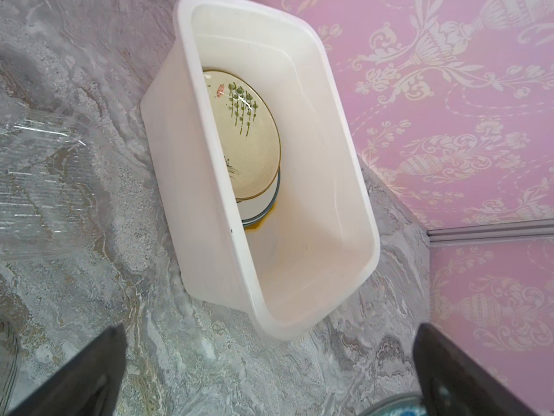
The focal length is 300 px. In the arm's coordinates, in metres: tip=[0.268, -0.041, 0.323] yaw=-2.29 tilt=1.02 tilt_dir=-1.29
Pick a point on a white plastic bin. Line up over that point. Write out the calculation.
White plastic bin: at (324, 209)
Spot straight below the gripper: (68, 301)
Error right in the image ≈ 0.290 m
Error up in the image ≈ 0.114 m
Image right, in the arm's axes = (cos(yaw), sin(yaw)) = (cos(-2.29), sin(-2.29)) = (-0.659, -0.752)
Image up, in the arm's axes = (-sin(yaw), cos(yaw)) = (0.752, -0.659)
Move = error right × image right + error up × image up = 0.290 × (-0.659, -0.752) + 0.114 × (0.752, -0.659) = (-0.105, -0.293) m
Goal = tip + move = (0.268, -0.041) + (-0.105, -0.293) = (0.163, -0.334) m
Distance to move = √((-0.105)² + (-0.293)²) = 0.311 m
Lined up before the move (within 0.02 m)? 0.311 ≥ 0.02, so no
